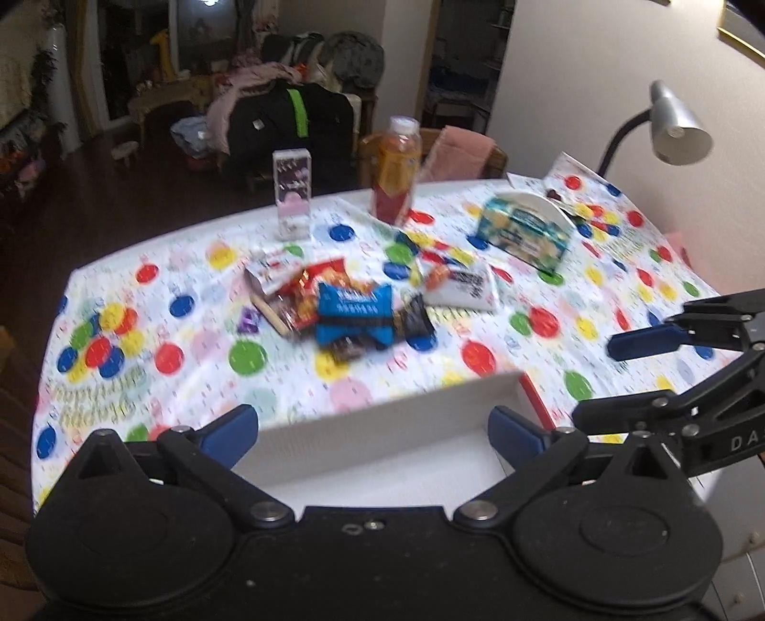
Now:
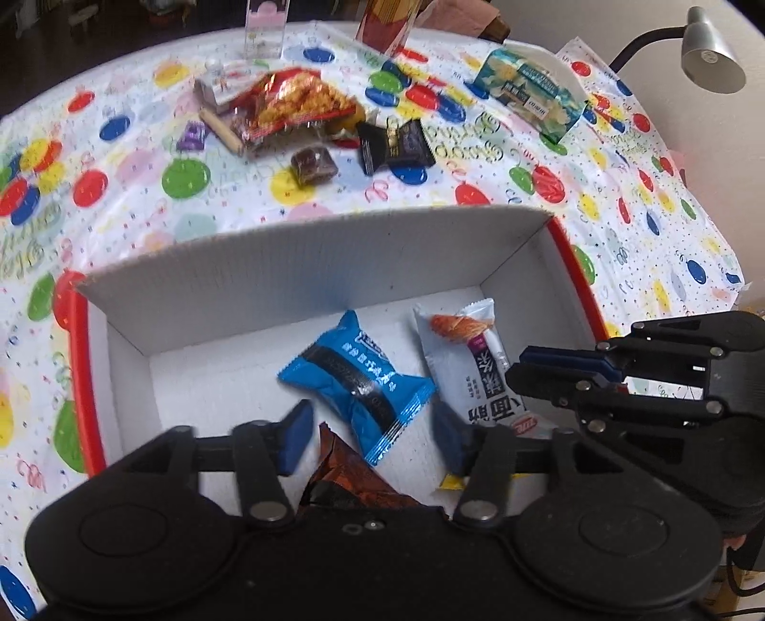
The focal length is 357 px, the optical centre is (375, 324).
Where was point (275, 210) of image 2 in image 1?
[320, 386]
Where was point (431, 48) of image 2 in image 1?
[435, 205]
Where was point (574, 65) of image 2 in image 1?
[567, 181]
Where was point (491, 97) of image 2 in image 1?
[491, 245]
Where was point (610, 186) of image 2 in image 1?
[607, 300]
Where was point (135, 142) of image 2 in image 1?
[202, 322]
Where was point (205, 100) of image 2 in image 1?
[254, 287]
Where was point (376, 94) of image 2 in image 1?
[391, 268]
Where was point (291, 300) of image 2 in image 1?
[335, 457]
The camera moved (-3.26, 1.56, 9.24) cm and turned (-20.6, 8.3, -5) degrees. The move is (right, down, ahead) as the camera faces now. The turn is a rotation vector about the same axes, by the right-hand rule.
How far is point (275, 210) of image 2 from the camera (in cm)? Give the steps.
Same point in image 1: (320, 386)
Lens distortion: too large to triangulate
Depth by eye ≈ 27.1 cm
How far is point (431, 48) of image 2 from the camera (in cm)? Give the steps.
Same point in image 1: (435, 205)
Lens distortion: too large to triangulate
Depth by eye ≈ 45.1 cm
